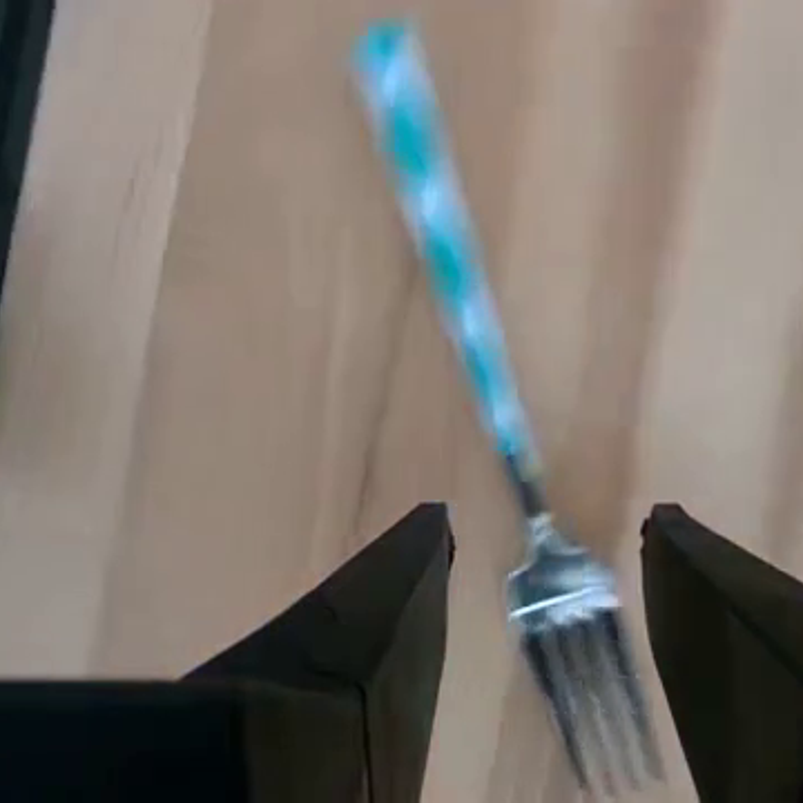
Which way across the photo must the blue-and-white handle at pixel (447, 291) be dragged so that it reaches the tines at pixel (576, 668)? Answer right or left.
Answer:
Right.
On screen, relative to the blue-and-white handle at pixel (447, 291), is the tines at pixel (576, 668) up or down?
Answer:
Down.
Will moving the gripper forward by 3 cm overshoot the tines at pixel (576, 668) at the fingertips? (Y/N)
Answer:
N.
